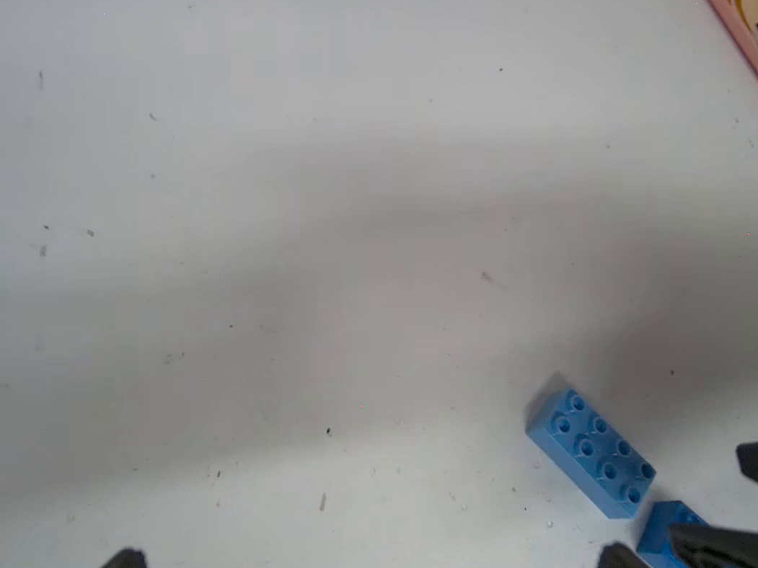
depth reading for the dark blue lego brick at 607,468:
10.2 inches
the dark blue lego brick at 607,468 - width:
1.4 inches
